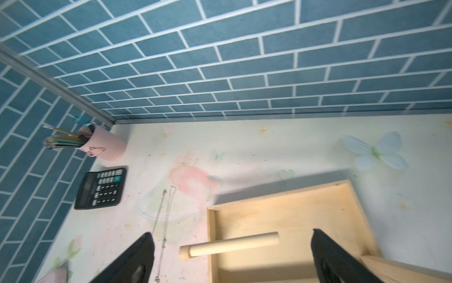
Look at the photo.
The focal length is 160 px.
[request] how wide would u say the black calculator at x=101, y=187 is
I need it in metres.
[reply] 0.156 m
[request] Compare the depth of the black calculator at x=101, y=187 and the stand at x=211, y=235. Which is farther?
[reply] the black calculator
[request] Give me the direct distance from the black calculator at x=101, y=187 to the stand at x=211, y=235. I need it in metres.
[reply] 0.426 m
